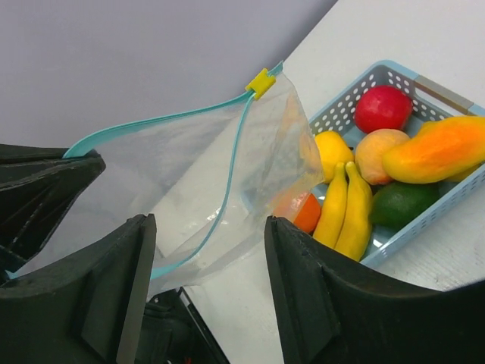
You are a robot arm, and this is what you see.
* **finger-to-basket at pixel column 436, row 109 gap:** 0.435 meters
* **forward gap from the jaw tips along the approach axis to the food at pixel column 382, row 139:** 0.240 meters
* **the food at pixel column 382, row 139 L/R of the fingertips:** right
